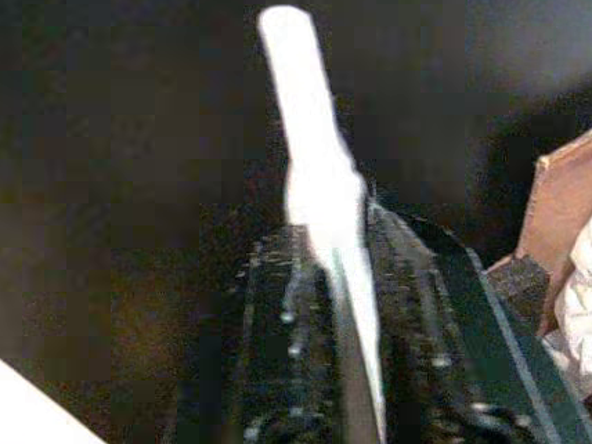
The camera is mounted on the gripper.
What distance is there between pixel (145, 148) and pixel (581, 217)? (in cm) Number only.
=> 30.6
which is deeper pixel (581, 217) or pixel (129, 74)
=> pixel (581, 217)
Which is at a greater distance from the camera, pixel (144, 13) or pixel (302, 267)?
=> pixel (144, 13)
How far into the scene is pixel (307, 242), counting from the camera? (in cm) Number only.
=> 8.5
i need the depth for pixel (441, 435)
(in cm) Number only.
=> 6.0
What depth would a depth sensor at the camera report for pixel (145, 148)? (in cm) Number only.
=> 20.0
